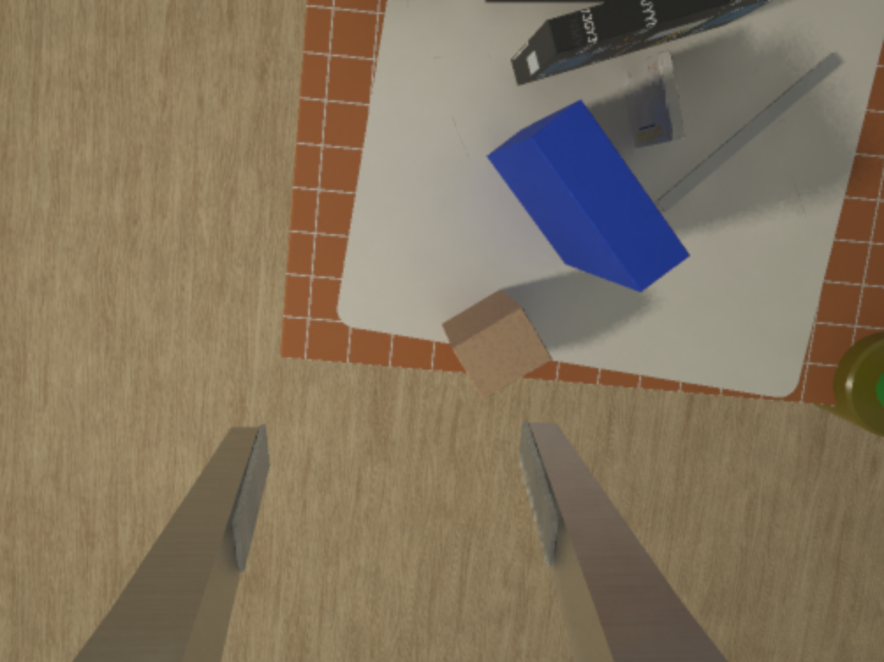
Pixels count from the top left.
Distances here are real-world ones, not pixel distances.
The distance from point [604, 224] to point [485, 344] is 5.3 inches.
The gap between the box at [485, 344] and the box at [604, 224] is 2.2 inches.
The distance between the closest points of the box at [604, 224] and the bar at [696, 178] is 2.2 inches.
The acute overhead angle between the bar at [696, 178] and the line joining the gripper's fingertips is 40 degrees.
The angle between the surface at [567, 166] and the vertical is 89 degrees.
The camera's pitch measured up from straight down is 12 degrees.
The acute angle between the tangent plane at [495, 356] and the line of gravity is 90 degrees.
